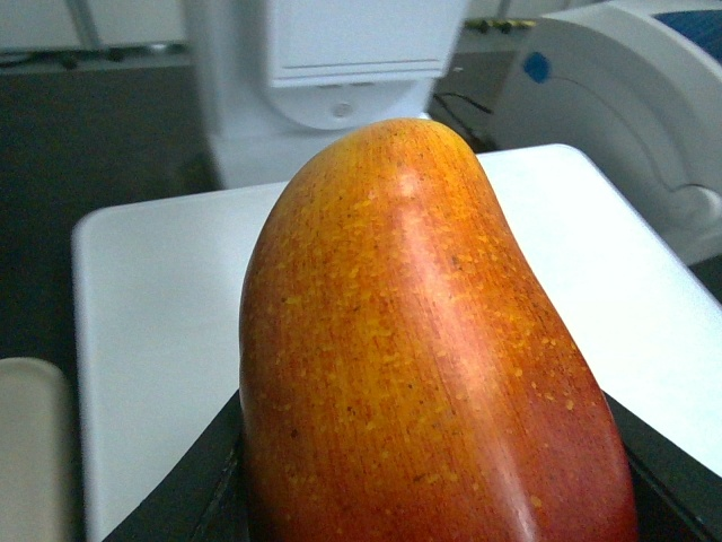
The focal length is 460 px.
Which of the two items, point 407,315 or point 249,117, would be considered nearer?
point 407,315

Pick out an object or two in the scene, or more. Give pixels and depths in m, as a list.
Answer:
- dark red mango [417, 361]: 0.059 m

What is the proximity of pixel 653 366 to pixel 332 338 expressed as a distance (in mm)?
257

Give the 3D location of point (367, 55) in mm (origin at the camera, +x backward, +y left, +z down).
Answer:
(-281, 2, -139)

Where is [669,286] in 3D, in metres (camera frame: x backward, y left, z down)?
(-0.290, -0.192, 0.004)

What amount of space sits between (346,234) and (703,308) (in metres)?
0.31

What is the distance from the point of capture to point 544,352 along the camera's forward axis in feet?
0.20

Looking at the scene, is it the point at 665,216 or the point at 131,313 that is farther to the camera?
the point at 665,216

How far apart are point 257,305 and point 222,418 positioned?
0.075ft

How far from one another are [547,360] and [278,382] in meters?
0.04

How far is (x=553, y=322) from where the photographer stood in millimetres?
70

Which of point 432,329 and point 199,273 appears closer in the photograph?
point 432,329

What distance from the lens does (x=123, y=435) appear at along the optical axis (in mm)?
192

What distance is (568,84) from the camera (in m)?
0.37

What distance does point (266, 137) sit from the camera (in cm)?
31.1

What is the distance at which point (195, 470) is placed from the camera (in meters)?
0.07

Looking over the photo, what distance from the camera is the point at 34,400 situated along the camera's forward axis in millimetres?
242

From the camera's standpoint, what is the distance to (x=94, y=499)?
177 mm
